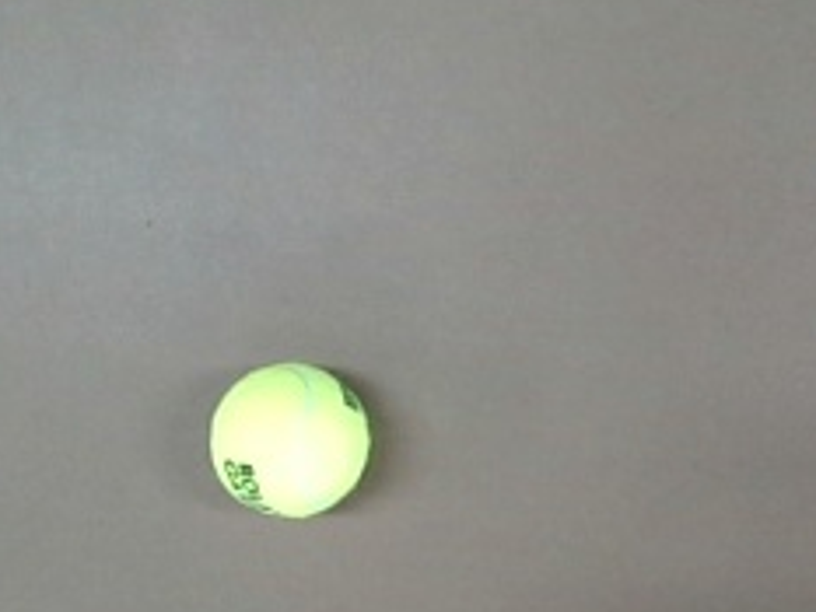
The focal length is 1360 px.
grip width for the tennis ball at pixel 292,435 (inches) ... 2.6
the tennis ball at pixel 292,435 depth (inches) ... 22.6
